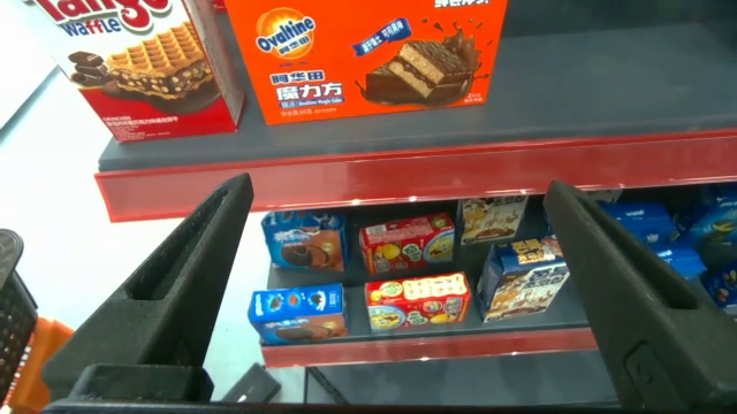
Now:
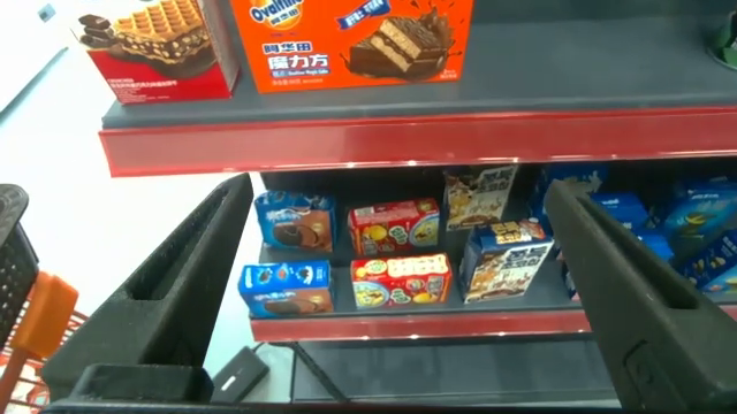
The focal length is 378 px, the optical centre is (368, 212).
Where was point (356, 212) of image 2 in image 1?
[367, 230]
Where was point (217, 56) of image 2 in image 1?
[221, 90]
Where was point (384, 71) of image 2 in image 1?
[403, 98]
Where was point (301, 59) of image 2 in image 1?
[312, 88]
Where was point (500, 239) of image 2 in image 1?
[522, 259]
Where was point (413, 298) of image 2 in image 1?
[431, 319]
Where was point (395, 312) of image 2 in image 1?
[411, 334]
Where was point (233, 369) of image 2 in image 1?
[244, 388]
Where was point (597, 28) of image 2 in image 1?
[627, 37]
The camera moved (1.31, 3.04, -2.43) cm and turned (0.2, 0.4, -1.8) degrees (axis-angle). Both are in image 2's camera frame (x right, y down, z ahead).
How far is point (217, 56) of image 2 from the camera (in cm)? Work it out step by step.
Match in image 1: (221, 90)
Lens distortion: small
Corrected for the turn = (221, 90) rotated by (-0.2, -0.4, 1.8) degrees = (222, 87)
Parallax in y = 87 - 56 = 31 px
Pixels from centre = 87 - 212 = -125 px
Depth = (focal length · move down - pixels from centre · move ahead) / parallax = (378 · 3.04 - (-125) · (-2.43)) / 31 = (1149.12 - 303.75) / 31 = 845.37 / 31 = 27.3 cm
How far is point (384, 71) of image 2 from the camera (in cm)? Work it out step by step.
Match in image 1: (403, 98)
Lens distortion: small
Corrected for the turn = (403, 98) rotated by (-0.2, -0.4, 1.8) degrees = (404, 101)
Parallax in y = 101 - 71 = 30 px
Pixels from centre = 101 - 212 = -111 px
Depth = (focal length · move down - pixels from centre · move ahead) / parallax = (378 · 3.04 - (-111) · (-2.43)) / 30 = (1149.12 - 269.73) / 30 = 879.39 / 30 = 29.3 cm
